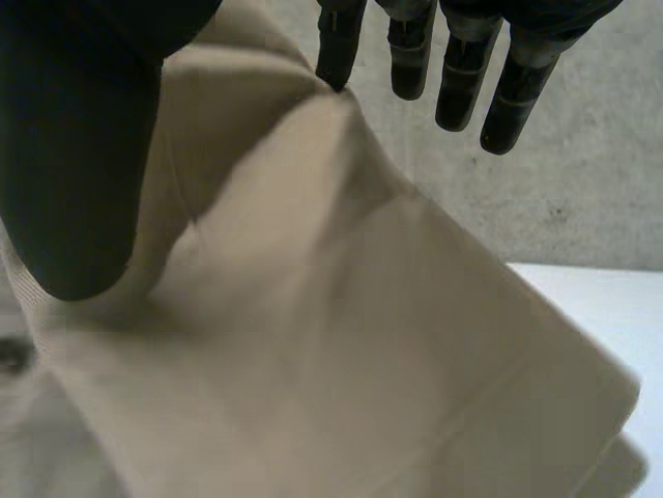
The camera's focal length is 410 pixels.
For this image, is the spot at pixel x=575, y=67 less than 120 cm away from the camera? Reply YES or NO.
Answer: YES
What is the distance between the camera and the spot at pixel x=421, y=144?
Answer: Its depth is about 62.0 cm.
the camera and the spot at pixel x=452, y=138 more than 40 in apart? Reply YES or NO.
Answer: NO
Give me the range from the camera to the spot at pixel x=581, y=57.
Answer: The camera is 49.7 cm from the spot at pixel x=581, y=57.
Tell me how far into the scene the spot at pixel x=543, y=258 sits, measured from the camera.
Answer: Estimated at 58.1 cm.
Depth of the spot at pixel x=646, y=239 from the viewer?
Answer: Estimated at 51.6 cm.
